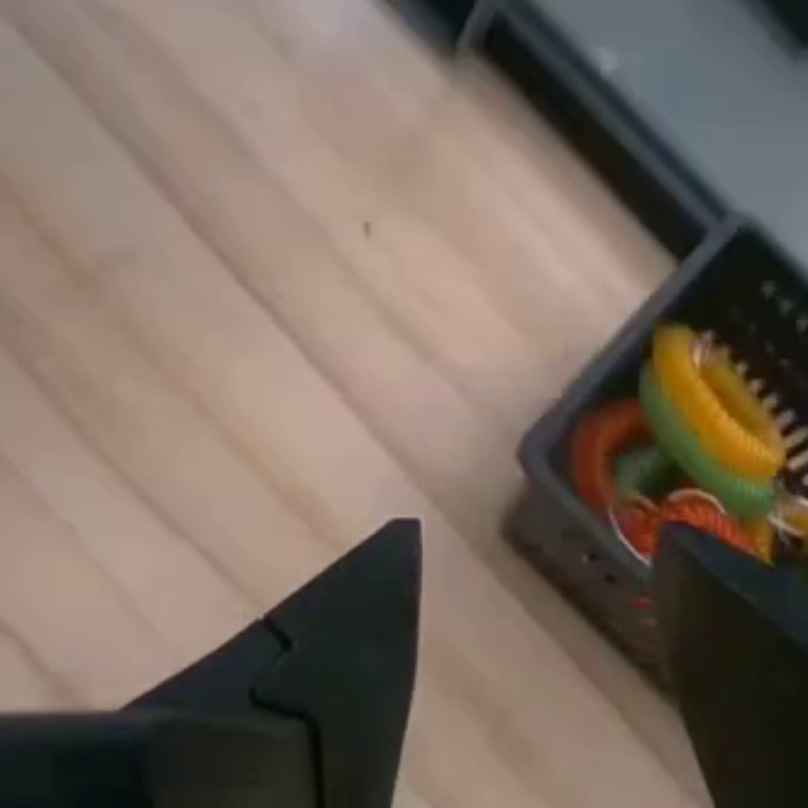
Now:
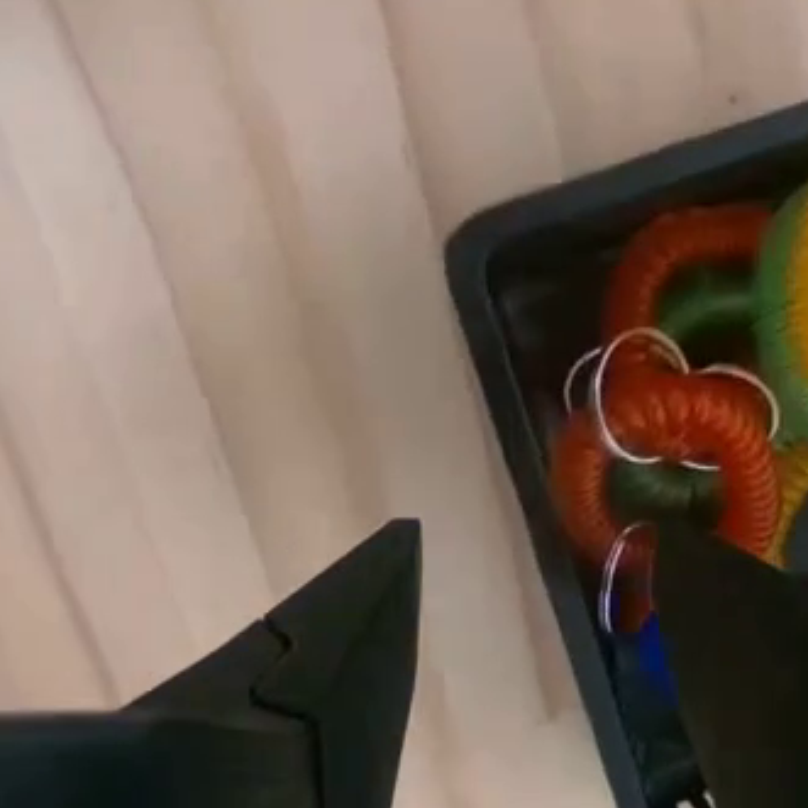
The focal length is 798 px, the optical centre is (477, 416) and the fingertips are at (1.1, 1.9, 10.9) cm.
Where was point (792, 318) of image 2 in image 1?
[697, 428]
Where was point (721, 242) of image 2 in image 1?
[621, 423]
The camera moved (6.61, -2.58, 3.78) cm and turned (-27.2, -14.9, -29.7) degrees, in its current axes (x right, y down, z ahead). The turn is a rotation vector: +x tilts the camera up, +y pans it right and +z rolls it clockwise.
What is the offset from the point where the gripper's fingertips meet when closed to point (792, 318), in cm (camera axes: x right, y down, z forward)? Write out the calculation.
Same point in image 1: (697, 428)
Lens distortion: small
Without the rotation = (697, 428) rotated by (27.2, 14.9, 29.7) degrees = (1030, 216)
Parallax in x = 1030 − 792 = 238 px
Pixels from centre = 1030 − 477 = 553 px
Depth = (focal length × move right − pixels from centre × move ahead) ÷ parallax = (798 × 6.61 − 553 × 3.78) ÷ 238 = (5274.78 − 2090.34) ÷ 238 = 3184.44 ÷ 238 = 13.4 cm
Right of the camera = (x − centre x) × depth ÷ focal length = (792 − 477) × 13.4 ÷ 798 = 5.3 cm
Down from the camera = (y − centre y) × depth ÷ focal length = (318 − 416) × 13.4 ÷ 798 = -1.6 cm
Offset = (right, down, depth) − fingertips = (5.3, -1.6, 13.4) − (1.1, 1.9, 10.9) = (4.2, -3.5, 2.5) cm
Between the fingers? no
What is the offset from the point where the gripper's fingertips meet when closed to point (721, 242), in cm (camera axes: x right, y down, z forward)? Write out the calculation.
Same point in image 1: (621, 423)
Lens distortion: small
Without the rotation = (621, 423) rotated by (27.2, 14.9, 29.7) degrees = (952, 165)
Parallax in x = 952 − 721 = 231 px
Pixels from centre = 952 − 477 = 475 px
Depth = (focal length × move right − pixels from centre × move ahead) ÷ parallax = (798 × 6.61 − 475 × 3.78) ÷ 231 = (5274.78 − 1795.5) ÷ 231 = 3479.28 ÷ 231 = 15.1 cm
Right of the camera = (x − centre x) × depth ÷ focal length = (721 − 477) × 15.1 ÷ 798 = 4.6 cm
Down from the camera = (y − centre y) × depth ÷ focal length = (242 − 416) × 15.1 ÷ 798 = -3.3 cm
Offset = (right, down, depth) − fingertips = (4.6, -3.3, 15.1) − (1.1, 1.9, 10.9) = (3.5, -5.2, 4.2) cm
Between the fingers? no
